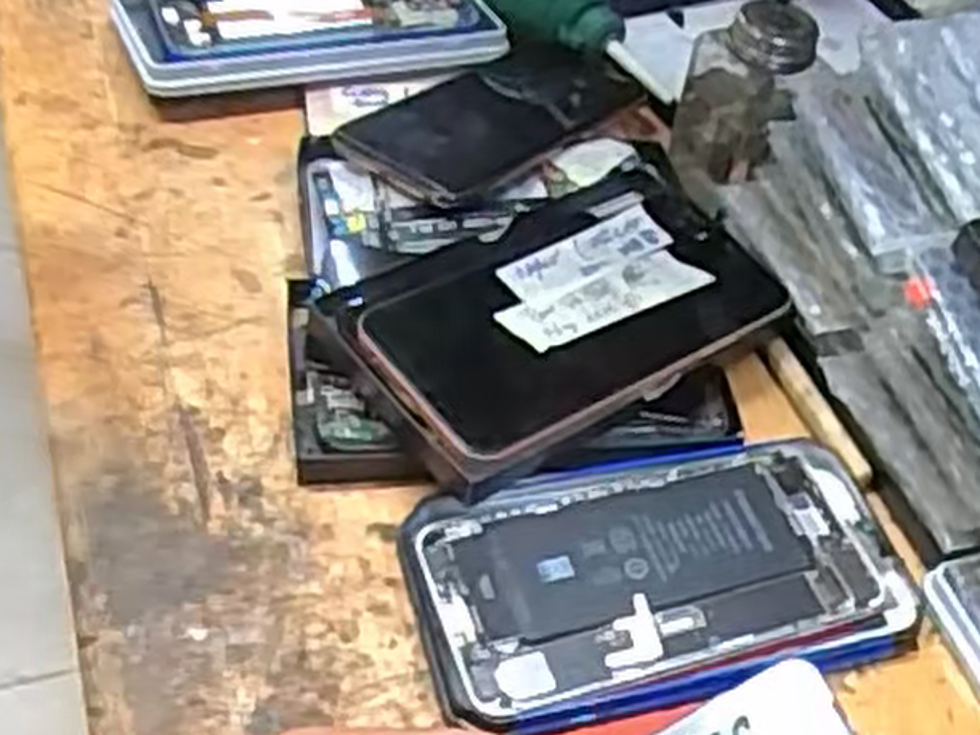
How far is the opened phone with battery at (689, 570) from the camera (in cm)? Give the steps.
Endpoints: (420, 642), (893, 545)
True size: about 17.3 cm
Size in the image = sqrt((893 - 420)^2 + (642 - 545)^2) = 483 px
Focal length: about 1260 px
Depth = focal length * true size / size in the image = 1260 * 17.3 / 483 = 45.1 cm
